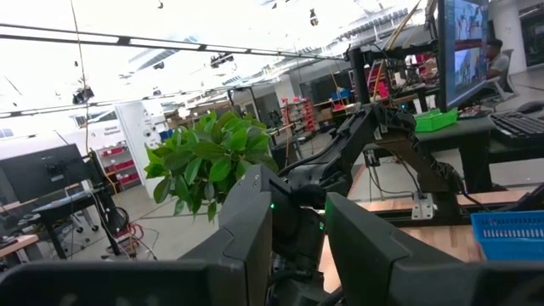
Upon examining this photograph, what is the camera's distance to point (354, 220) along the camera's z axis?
0.078 meters

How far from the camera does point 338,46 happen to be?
549.7cm

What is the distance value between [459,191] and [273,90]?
5156 millimetres

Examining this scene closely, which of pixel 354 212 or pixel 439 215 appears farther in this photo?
pixel 439 215

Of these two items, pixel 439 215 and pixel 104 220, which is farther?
pixel 104 220

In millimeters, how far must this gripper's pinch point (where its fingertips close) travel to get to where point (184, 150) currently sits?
346

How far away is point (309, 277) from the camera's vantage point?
0.302 meters

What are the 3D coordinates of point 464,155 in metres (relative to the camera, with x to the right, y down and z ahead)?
(0.736, -0.004, 1.057)

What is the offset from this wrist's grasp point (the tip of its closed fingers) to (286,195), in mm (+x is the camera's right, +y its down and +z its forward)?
(5, 29, 227)

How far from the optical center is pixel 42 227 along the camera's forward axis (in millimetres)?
3171

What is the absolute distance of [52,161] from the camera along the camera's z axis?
10.462 ft

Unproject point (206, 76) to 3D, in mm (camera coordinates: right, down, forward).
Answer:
(-1386, -1606, 5583)

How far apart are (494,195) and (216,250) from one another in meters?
0.985

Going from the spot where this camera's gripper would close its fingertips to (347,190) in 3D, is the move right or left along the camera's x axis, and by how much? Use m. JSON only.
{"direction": "right", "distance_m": 0.084}

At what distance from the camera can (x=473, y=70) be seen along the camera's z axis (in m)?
1.155

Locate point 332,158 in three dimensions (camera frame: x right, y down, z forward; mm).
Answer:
(79, 3, 374)

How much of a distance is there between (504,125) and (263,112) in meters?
4.761

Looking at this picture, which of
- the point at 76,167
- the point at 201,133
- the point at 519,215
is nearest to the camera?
the point at 201,133

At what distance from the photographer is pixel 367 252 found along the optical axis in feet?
0.224

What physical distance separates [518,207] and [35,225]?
4229mm

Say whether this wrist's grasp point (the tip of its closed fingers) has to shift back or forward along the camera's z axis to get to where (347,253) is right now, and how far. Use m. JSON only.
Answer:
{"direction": "back", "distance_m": 0.028}

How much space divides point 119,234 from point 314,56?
4.573 metres

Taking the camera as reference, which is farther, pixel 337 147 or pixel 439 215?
pixel 439 215

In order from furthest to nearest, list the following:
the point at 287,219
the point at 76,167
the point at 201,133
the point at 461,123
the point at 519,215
the point at 76,167
the point at 461,123
the point at 519,215
the point at 201,133
the point at 287,219

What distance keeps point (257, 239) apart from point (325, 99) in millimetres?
5757

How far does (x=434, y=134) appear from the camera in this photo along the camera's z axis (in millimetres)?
1098

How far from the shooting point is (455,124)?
3.810 ft
